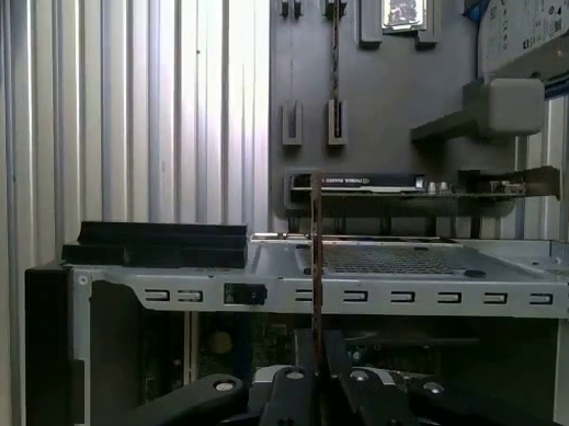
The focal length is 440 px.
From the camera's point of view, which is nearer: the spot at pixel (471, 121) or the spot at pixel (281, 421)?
The spot at pixel (281, 421) is in front.
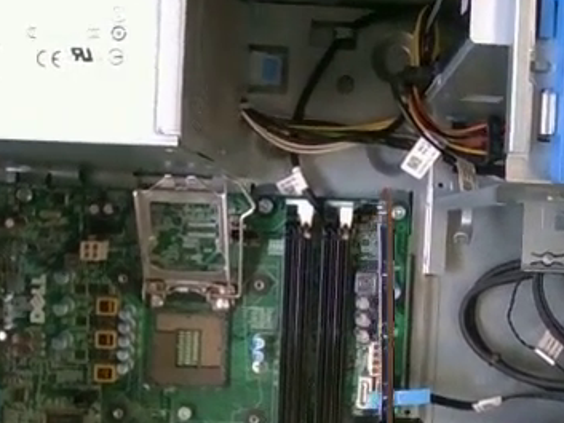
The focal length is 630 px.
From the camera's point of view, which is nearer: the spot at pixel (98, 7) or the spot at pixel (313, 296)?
The spot at pixel (98, 7) is in front.
